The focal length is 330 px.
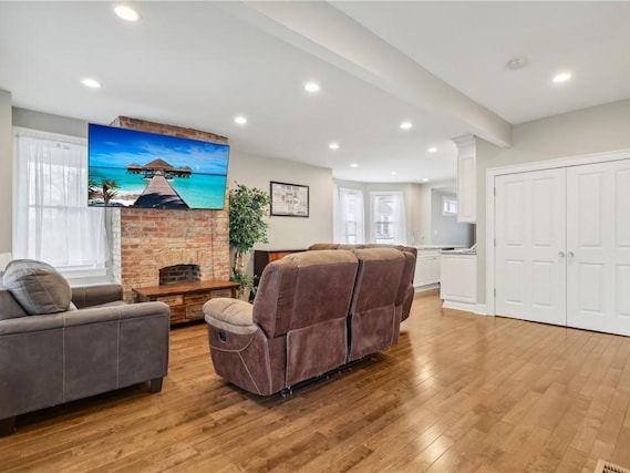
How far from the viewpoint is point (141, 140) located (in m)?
4.38

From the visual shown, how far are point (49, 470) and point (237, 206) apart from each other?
4174 millimetres

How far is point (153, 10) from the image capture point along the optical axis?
2319mm

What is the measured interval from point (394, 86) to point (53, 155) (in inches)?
166

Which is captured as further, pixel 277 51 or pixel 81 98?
pixel 81 98

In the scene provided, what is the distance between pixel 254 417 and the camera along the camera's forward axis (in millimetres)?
2193

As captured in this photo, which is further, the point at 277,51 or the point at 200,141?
the point at 200,141

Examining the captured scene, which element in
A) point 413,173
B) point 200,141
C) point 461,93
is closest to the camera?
point 461,93

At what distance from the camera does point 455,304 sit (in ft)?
17.4

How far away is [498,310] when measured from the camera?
4753 mm

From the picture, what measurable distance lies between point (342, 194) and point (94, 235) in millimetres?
5825

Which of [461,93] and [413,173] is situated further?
[413,173]

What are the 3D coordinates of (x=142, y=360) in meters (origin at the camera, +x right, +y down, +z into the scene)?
(-1.23, 0.89, 2.45)

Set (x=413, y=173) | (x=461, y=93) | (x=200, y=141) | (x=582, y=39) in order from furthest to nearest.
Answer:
(x=413, y=173)
(x=200, y=141)
(x=461, y=93)
(x=582, y=39)

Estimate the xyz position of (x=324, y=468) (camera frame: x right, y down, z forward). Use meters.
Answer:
(0.05, 1.17, 1.69)

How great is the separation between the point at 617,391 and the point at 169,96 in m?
4.90

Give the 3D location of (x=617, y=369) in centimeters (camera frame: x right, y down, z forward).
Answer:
(266, 117, 284)

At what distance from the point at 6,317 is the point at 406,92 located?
3.34 m

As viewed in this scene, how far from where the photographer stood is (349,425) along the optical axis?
6.73 ft

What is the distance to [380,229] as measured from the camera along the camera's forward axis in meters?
9.46

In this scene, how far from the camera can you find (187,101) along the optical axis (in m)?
3.87

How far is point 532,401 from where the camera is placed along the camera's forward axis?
2.30 metres

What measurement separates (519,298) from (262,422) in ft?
13.2
